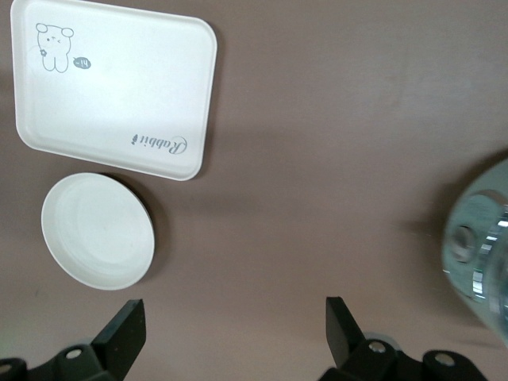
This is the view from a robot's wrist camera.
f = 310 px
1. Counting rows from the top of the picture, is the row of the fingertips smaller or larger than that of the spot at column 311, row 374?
smaller
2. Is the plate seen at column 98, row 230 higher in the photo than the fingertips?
yes
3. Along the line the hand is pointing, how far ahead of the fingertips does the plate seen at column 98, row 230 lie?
34.4 cm
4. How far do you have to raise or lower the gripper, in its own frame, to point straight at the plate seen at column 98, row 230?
down 4.5 cm
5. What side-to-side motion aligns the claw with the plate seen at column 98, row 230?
left 24.9 cm
